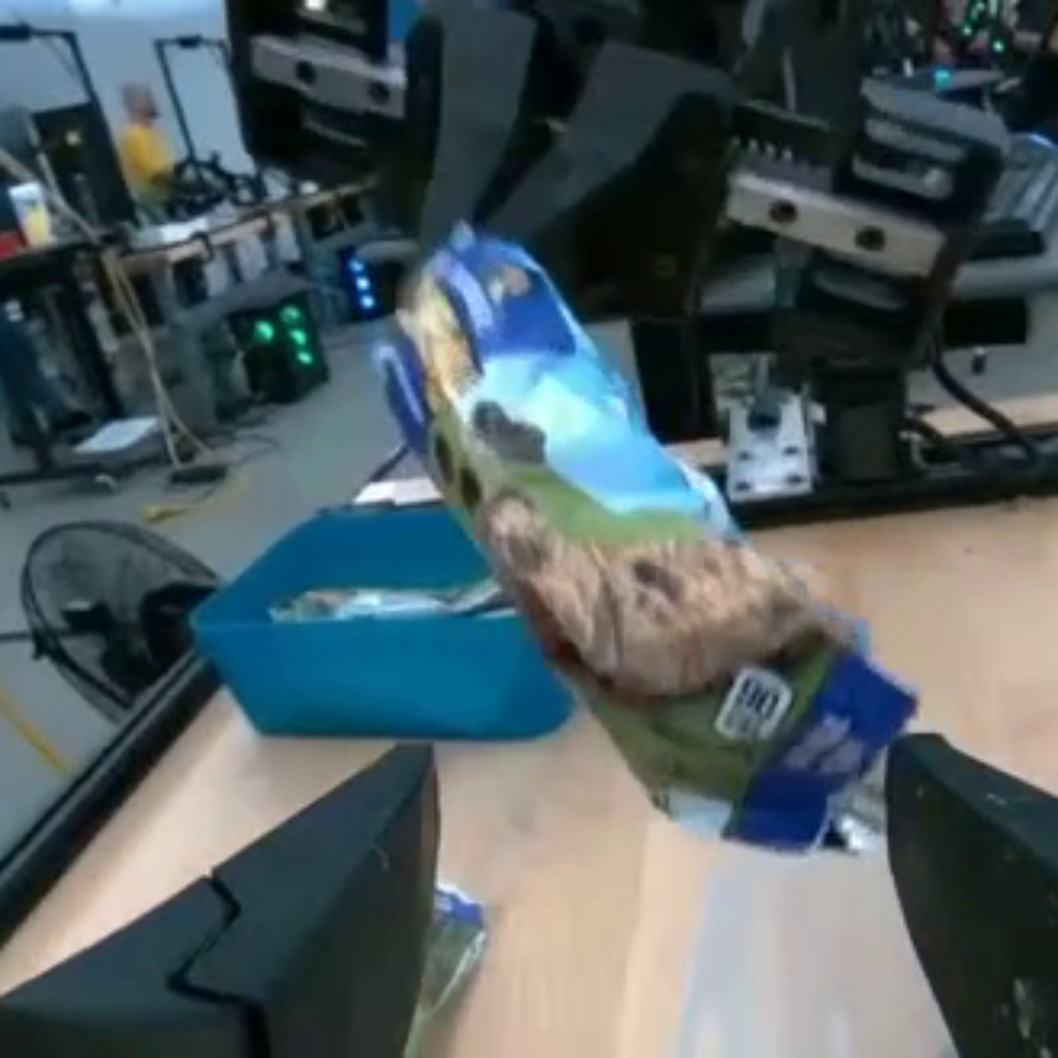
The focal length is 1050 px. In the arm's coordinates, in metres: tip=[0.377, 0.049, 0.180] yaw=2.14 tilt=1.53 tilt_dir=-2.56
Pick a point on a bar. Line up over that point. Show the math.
Bar: at (615, 551)
Where the gripper would land: below the picture
Error right in the picture ~ 0.000 m
Error up in the picture ~ 0.022 m
Picture right, in the arm's axes = (cos(yaw), sin(yaw)) = (cos(2.14), sin(2.14)) = (-0.539, 0.842)
Picture up, in the arm's axes = (-sin(yaw), cos(yaw)) = (-0.842, -0.539)
Move = error right * picture right + error up * picture up = 0.000 * (-0.539, 0.842) + 0.022 * (-0.842, -0.539) = (-0.019, -0.012) m
Goal = tip + move = (0.377, 0.049) + (-0.019, -0.012) = (0.358, 0.037) m
Distance to move = sqrt((-0.019)**2 + (-0.012)**2) = 0.022 m
Lined up before moving (within 0.02 m)? 0.022 >= 0.02, so no
